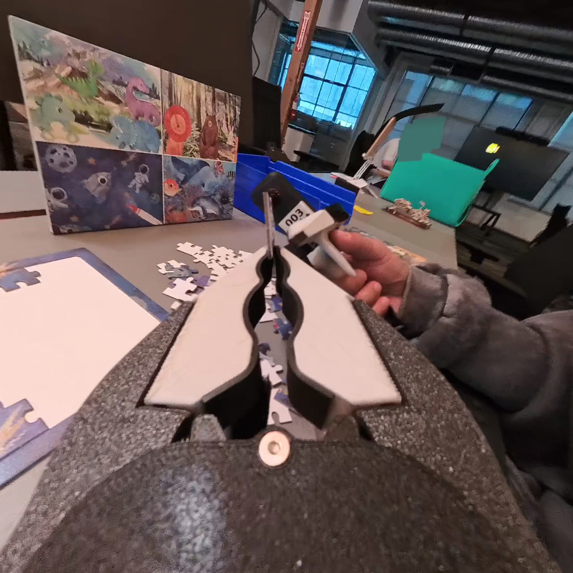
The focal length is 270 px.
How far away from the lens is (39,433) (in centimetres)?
17.0

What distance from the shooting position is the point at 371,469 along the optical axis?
5.1 cm

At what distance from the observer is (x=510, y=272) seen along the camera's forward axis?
1.216 m

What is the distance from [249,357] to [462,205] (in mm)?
1485

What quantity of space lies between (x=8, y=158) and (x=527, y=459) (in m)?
2.235

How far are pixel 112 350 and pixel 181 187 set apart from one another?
0.310 metres

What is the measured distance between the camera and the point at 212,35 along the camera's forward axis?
440 millimetres

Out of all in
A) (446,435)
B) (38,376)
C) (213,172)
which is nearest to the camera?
(446,435)

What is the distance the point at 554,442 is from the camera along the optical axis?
0.284 m

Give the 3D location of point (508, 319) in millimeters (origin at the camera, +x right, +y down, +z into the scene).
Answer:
(237, 34, 299)

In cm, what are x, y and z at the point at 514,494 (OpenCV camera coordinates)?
(22.2, 20.4, 28.3)

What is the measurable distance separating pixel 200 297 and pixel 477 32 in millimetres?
6274

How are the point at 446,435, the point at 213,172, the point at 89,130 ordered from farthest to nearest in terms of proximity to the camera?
the point at 213,172 → the point at 89,130 → the point at 446,435

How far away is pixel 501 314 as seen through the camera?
0.301m

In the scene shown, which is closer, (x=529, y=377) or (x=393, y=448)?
(x=393, y=448)

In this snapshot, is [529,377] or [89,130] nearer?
[529,377]

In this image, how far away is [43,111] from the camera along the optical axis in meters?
0.281

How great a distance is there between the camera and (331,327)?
0.086m

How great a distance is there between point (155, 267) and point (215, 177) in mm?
233

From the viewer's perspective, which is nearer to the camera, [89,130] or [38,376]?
[38,376]

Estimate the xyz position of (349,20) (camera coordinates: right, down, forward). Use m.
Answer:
(1.046, -4.503, 4.366)

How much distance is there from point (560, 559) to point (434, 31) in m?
6.822

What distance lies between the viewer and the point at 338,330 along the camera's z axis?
0.085m
